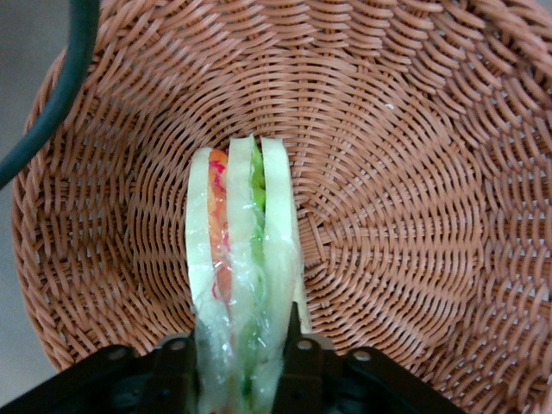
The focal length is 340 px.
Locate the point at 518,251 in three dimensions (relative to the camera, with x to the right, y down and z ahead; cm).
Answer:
(12.4, 2.1, 17.1)

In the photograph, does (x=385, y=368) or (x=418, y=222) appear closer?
(x=385, y=368)

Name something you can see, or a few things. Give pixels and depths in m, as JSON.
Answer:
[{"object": "sandwich", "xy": [241, 285], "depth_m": 0.127}]

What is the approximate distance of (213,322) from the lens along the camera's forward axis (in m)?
0.121

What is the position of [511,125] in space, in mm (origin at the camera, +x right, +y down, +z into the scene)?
(110, -41, 157)

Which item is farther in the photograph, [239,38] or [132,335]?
[132,335]

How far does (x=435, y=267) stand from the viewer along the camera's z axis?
7.41 inches

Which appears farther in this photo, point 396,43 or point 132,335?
point 132,335

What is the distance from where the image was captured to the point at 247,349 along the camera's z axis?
0.390 ft

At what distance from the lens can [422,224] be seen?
0.187m

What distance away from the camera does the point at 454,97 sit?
170 mm

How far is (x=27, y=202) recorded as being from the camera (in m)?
0.168

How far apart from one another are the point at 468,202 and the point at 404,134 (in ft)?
0.171

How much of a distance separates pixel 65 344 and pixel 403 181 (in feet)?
0.682

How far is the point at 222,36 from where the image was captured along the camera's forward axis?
0.172 meters

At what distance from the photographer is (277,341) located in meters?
0.122

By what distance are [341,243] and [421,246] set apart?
44mm

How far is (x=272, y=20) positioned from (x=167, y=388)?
0.166 meters
